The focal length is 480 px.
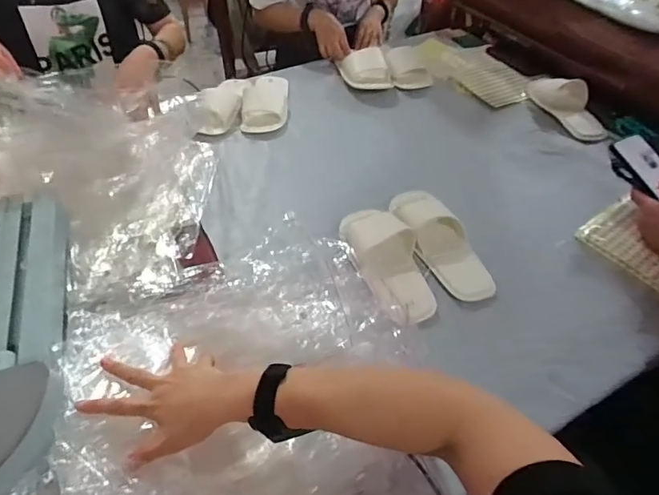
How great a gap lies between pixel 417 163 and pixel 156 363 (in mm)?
667

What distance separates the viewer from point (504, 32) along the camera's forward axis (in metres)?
1.147

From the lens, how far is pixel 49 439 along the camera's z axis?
1.611ft

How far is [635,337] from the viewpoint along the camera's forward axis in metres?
0.700

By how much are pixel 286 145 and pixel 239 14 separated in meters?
0.691

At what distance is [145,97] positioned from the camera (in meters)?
0.892

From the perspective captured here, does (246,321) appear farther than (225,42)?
No

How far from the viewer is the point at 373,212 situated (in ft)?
2.516

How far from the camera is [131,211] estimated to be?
77.8cm

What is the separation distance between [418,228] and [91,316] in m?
0.498

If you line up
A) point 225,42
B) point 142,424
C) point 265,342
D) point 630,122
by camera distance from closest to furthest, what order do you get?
point 142,424
point 265,342
point 630,122
point 225,42

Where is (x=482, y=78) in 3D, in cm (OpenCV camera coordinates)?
(34.2, -37.9, 108.2)

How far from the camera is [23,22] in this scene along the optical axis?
938mm

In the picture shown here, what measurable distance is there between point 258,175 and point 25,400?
1.752 feet

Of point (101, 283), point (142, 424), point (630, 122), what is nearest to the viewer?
point (142, 424)

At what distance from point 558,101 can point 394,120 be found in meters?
0.331

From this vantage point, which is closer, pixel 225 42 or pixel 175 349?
pixel 175 349

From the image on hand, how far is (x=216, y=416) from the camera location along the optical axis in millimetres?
494

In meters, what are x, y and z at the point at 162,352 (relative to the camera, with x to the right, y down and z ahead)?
(-0.216, 0.136, 0.609)

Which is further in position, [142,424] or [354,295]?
[354,295]

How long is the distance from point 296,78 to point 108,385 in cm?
75.7

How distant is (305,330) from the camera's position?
23.40 inches

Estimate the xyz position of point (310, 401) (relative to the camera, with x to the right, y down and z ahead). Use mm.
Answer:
(-18, 145, 448)
